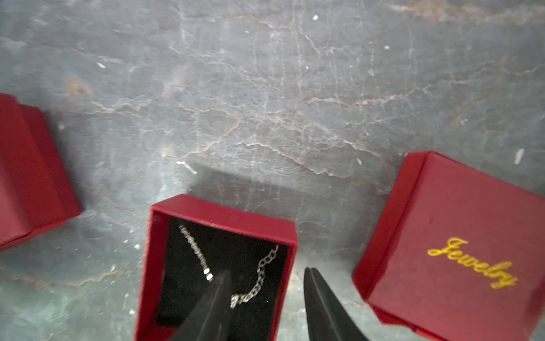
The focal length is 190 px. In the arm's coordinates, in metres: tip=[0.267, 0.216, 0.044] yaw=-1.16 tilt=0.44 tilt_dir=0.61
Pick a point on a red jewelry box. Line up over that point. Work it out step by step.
Red jewelry box: at (462, 289)
Where the gripper would land: (272, 251)
Offset right in the picture: about 0.102 m
Offset up in the picture: about -0.006 m
Picture right, in the arm's axes = (cos(yaw), sin(yaw)) = (cos(-1.16), sin(-1.16)) = (0.399, -0.917)
Picture up, in the arm's axes = (-sin(yaw), cos(yaw)) = (0.917, 0.399)
Move = offset right * picture right + offset up * picture up = 0.102 * (0.399, -0.917) + (-0.006) * (0.917, 0.399) = (0.035, -0.096) m
Target = tip + move = (0.267, 0.216) + (0.035, -0.096) = (0.302, 0.120) m
Distance to move = sqrt(0.035^2 + (-0.096)^2) = 0.102 m
Lined up before moving (within 0.02 m)? 0.102 >= 0.02, so no
